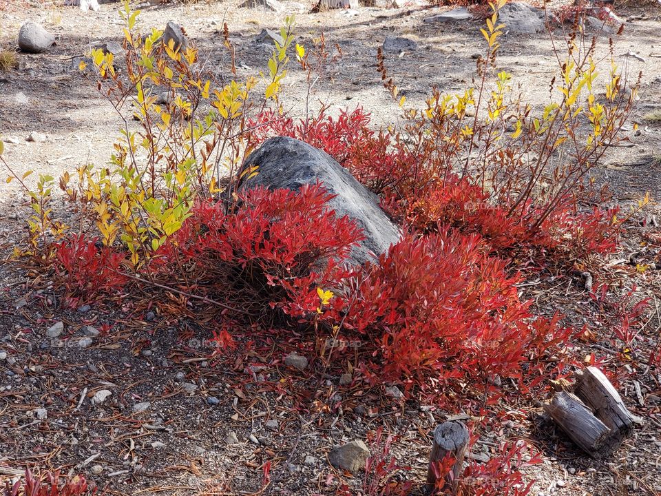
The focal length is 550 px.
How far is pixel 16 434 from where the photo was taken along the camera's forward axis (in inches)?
90.6

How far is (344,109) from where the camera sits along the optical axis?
6719 mm

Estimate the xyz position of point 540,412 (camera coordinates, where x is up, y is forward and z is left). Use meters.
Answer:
(-0.84, 2.77, -1.07)

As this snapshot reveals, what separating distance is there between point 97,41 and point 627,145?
8.01 metres

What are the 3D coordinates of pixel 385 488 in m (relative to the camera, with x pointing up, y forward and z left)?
(-0.98, 2.22, -0.23)

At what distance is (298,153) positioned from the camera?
3549mm

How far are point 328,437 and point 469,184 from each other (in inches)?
96.5

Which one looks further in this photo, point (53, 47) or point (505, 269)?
point (53, 47)

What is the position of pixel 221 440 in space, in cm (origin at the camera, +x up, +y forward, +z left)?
(-86, 243, 49)

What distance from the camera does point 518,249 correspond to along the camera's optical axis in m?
3.96

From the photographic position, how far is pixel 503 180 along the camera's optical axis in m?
4.74

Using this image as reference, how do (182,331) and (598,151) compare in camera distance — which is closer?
(182,331)

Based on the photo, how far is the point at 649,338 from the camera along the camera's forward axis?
132 inches

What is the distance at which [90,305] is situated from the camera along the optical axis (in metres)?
3.02

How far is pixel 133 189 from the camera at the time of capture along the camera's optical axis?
274 cm

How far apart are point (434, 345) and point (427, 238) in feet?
2.98

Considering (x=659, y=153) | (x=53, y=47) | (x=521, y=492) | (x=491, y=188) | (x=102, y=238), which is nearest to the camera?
(x=521, y=492)

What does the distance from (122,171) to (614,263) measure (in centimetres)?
336

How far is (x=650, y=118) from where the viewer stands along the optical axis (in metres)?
6.44

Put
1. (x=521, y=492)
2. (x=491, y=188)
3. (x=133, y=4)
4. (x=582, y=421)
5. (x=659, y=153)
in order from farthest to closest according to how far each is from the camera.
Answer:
(x=133, y=4) → (x=659, y=153) → (x=491, y=188) → (x=582, y=421) → (x=521, y=492)

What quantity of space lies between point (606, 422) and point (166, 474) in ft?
6.63

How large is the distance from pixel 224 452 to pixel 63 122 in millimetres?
5165

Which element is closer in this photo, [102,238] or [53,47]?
[102,238]
